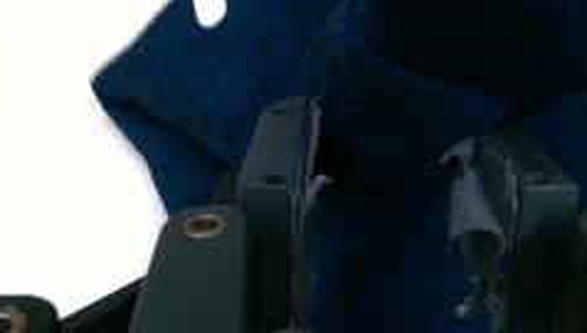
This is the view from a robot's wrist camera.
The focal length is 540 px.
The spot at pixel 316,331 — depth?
14.0 centimeters
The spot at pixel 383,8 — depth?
7.9 centimeters
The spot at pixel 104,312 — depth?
7.0 centimeters
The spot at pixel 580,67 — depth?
7.5 centimeters
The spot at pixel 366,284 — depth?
14.7 centimeters
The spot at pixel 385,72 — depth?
8.7 centimeters
